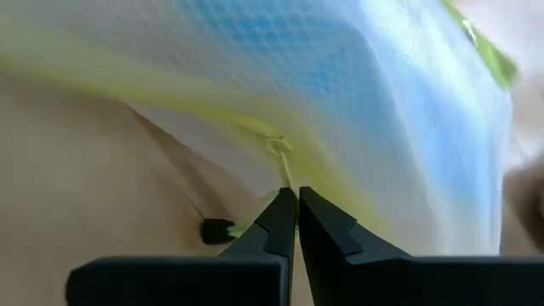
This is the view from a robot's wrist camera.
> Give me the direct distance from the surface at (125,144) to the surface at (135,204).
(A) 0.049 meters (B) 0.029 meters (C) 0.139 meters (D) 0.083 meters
(B) 0.029 meters
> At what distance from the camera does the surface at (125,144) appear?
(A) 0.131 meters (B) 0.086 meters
(A) 0.131 meters
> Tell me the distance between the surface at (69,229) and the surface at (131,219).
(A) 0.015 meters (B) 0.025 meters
(B) 0.025 meters
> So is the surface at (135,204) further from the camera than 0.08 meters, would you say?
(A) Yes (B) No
(A) Yes
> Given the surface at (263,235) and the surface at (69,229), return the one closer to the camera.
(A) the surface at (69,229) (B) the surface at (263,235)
(B) the surface at (263,235)
